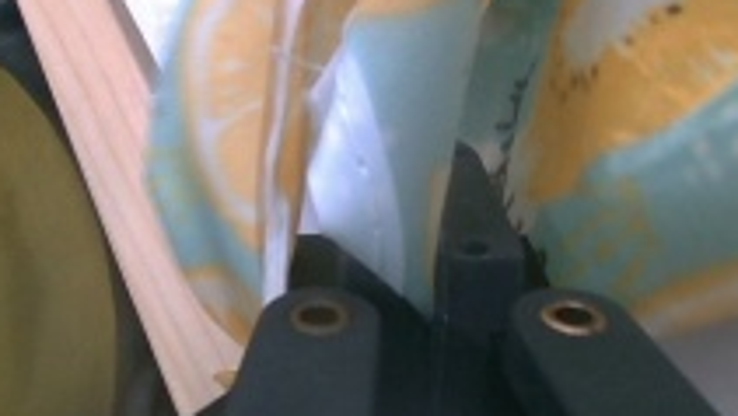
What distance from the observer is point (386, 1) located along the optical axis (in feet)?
0.27

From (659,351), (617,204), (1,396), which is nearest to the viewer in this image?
(659,351)

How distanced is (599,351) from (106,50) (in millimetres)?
164

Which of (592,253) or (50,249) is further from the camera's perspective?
(50,249)

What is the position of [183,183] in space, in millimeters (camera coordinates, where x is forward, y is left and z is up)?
(122, 30, 4)

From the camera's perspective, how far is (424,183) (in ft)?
0.29

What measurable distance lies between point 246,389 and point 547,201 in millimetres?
59

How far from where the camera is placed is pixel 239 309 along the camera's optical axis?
0.12 m

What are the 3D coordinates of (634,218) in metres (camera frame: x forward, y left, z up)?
(0.098, -0.033, -0.001)

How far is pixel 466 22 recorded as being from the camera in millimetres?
84

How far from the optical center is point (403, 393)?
0.288 feet

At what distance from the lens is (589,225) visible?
0.10 metres

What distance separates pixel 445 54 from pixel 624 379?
1.51 inches

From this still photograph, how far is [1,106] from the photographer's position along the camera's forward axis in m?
0.29

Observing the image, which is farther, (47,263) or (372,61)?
(47,263)

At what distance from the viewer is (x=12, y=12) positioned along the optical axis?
0.35 metres

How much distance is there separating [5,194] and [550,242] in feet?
0.73

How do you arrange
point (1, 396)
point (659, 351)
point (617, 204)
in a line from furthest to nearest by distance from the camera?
1. point (1, 396)
2. point (617, 204)
3. point (659, 351)

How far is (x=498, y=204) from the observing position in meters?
0.09

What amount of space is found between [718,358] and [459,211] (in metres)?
0.05

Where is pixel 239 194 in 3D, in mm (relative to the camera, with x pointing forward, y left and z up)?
(110, 19, 2)
